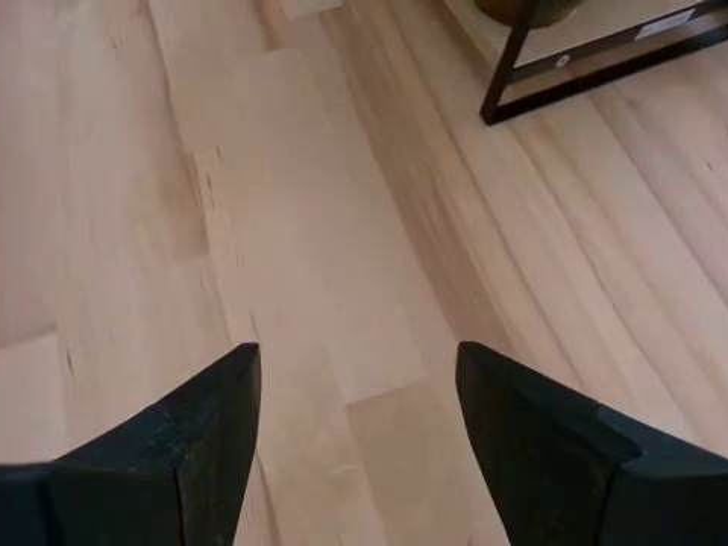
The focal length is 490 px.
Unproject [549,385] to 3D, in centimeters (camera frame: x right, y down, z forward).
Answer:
(3.1, 1.9, 8.6)

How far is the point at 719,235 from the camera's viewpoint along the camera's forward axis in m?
0.294

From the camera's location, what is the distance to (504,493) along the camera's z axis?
0.283ft

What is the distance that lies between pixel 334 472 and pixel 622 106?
0.933ft

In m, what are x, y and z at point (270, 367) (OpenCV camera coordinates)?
(-0.049, 0.049, 0.253)

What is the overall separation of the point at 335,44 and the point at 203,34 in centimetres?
9.5

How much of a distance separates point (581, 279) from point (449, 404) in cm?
10.2

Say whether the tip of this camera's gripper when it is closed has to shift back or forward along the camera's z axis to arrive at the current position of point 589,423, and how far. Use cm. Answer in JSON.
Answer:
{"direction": "back", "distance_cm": 3.8}

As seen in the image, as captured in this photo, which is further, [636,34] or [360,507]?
[636,34]

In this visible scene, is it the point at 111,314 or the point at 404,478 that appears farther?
the point at 111,314

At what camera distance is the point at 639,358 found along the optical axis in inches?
10.41

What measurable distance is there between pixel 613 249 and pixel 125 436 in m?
0.286

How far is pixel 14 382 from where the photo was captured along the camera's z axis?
0.243 meters

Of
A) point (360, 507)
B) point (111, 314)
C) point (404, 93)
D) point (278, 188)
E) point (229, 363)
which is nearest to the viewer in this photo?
point (229, 363)

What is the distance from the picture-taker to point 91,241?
27.6cm

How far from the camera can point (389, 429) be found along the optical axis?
0.244 m

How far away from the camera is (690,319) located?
0.900ft

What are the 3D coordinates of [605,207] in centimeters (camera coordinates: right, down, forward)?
(13.9, -3.8, 29.9)

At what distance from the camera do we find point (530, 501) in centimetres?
8.1

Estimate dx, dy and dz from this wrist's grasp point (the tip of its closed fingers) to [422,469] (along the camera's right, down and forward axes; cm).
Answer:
(2.7, 7.5, 12.8)

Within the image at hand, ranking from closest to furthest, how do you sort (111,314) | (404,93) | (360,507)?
(360,507) → (111,314) → (404,93)

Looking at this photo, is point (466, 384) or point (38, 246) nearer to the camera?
point (466, 384)

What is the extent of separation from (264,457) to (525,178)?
0.712 ft

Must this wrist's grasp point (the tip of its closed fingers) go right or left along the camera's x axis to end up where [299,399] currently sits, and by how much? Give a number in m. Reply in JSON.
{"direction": "left", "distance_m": 0.033}

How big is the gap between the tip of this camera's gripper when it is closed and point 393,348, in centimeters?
15.3

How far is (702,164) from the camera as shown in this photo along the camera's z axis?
31.3 centimetres

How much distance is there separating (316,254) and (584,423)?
0.717 feet
